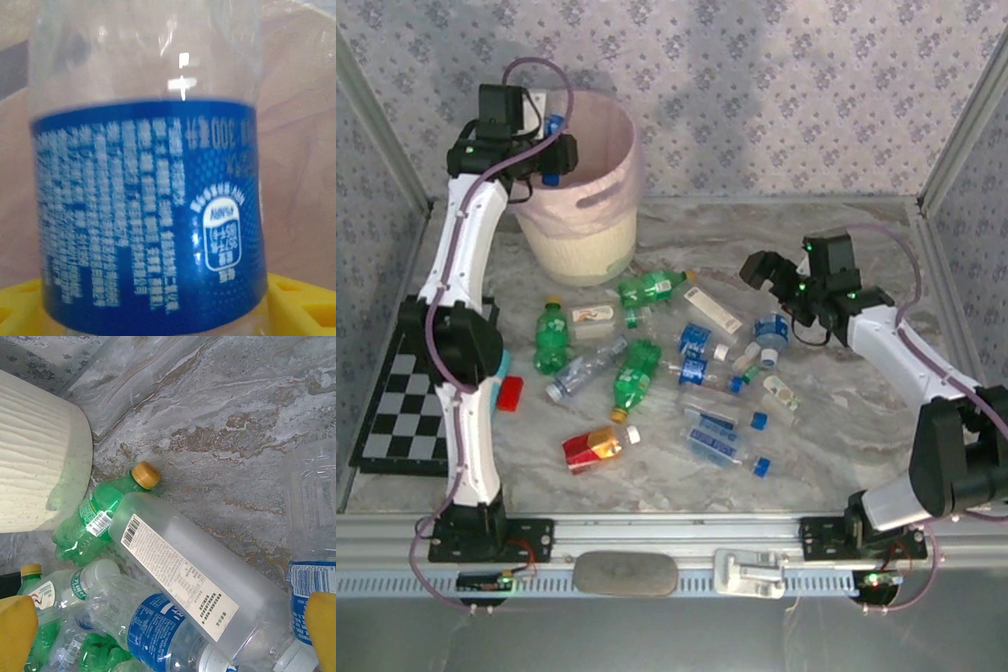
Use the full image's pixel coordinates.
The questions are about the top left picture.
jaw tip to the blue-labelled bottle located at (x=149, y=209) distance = 0.045 metres.
